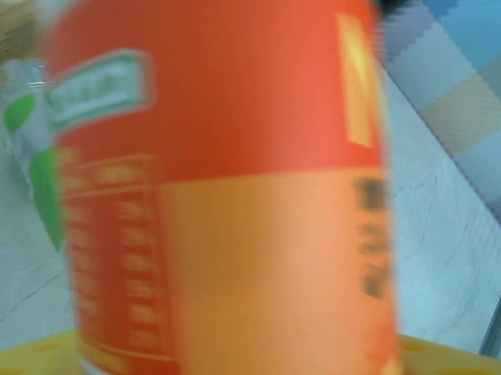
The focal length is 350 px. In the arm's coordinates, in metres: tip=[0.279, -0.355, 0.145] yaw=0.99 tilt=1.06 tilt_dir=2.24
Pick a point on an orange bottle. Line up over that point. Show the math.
Orange bottle: at (229, 223)
Where the gripper would land: (227, 348)
Error right in the picture ≈ -0.027 m
Error up in the picture ≈ 0.008 m
Picture right, in the arm's axes = (cos(yaw), sin(yaw)) = (cos(0.99), sin(0.99)) = (0.549, 0.836)
Picture up, in the arm's axes = (-sin(yaw), cos(yaw)) = (-0.836, 0.549)
Move = error right × picture right + error up × picture up = -0.027 × (0.549, 0.836) + 0.008 × (-0.836, 0.549) = (-0.022, -0.018) m
Goal = tip + move = (0.279, -0.355) + (-0.022, -0.018) = (0.257, -0.373) m
Length of the move = √((-0.022)² + (-0.018)²) = 0.028 m
Lined up to begin with (within 0.02 m)? 0.028 ≥ 0.02, so no
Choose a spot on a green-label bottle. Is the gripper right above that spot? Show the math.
Green-label bottle: at (34, 153)
Where the gripper would land: (227, 348)
Error right in the picture ≈ -0.065 m
Error up in the picture ≈ 0.097 m
Picture right, in the arm's axes = (cos(yaw), sin(yaw)) = (cos(0.99), sin(0.99)) = (0.549, 0.836)
Picture up, in the arm's axes = (-sin(yaw), cos(yaw)) = (-0.836, 0.549)
Move = error right × picture right + error up × picture up = -0.065 × (0.549, 0.836) + 0.097 × (-0.836, 0.549) = (-0.117, -0.001) m
Goal = tip + move = (0.279, -0.355) + (-0.117, -0.001) = (0.162, -0.356) m
Length of the move = √((-0.117)² + (-0.001)²) = 0.117 m
Lined up (within 0.02 m)? 0.117 ≥ 0.02, so no
